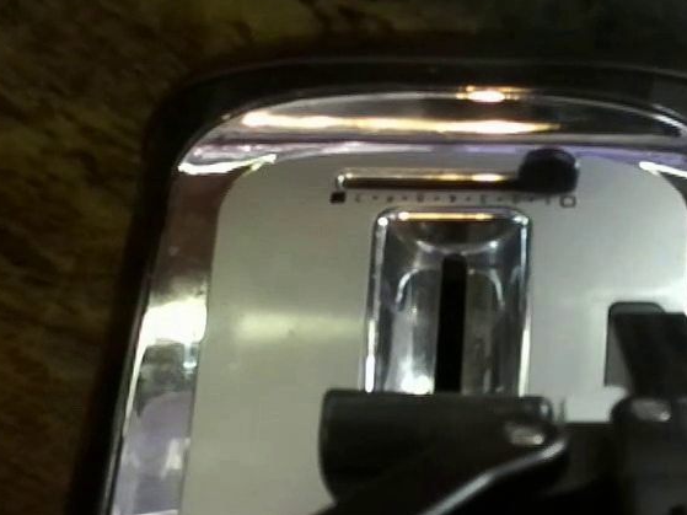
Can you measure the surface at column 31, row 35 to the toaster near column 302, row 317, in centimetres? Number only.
12.8

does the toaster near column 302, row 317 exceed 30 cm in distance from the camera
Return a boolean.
false

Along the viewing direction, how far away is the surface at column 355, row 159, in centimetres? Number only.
20.9

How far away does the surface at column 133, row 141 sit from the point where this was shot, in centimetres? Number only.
28.6

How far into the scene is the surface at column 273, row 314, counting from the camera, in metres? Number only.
0.188

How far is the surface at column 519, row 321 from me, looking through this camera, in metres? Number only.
0.181

